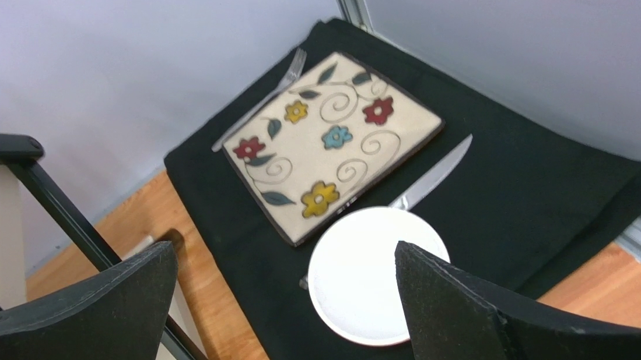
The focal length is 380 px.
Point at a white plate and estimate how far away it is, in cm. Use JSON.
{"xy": [369, 272], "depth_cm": 34.7}
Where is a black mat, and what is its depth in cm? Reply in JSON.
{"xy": [521, 166], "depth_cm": 35.3}
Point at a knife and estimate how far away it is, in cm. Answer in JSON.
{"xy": [434, 175], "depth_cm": 38.7}
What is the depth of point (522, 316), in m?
0.07
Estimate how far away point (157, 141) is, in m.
0.59
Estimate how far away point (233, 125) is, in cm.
55.3
